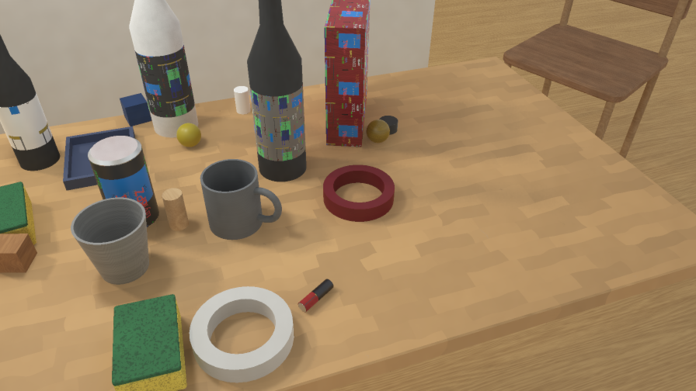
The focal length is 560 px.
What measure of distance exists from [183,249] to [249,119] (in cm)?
33.7

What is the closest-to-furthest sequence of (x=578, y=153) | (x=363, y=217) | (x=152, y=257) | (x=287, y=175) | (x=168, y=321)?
(x=168, y=321) → (x=152, y=257) → (x=363, y=217) → (x=287, y=175) → (x=578, y=153)

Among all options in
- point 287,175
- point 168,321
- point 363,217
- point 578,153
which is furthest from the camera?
point 578,153

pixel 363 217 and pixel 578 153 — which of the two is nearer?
pixel 363 217

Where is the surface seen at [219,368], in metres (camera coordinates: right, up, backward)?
(-0.135, -0.182, -0.583)

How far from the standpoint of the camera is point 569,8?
6.925 feet

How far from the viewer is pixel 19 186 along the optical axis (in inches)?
30.95

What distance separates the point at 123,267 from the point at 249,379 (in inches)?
8.54

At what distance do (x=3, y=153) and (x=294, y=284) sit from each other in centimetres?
57.3

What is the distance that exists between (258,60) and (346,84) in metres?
0.169

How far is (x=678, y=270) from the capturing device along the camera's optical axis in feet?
2.401

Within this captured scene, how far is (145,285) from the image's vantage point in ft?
2.295

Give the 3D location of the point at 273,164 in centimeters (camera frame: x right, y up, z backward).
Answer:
(-11.4, 4.8, -84.5)

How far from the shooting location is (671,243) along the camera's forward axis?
0.769m

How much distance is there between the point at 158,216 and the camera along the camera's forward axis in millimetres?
792

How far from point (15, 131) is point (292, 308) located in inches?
20.28

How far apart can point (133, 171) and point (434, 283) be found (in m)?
0.412

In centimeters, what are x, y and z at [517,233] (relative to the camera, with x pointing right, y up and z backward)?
(23.8, -5.3, -78.1)

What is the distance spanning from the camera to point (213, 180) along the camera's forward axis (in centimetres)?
77.1

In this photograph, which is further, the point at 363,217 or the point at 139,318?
the point at 363,217

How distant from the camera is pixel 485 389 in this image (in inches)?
57.24

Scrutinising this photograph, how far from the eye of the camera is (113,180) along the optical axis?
0.711 metres
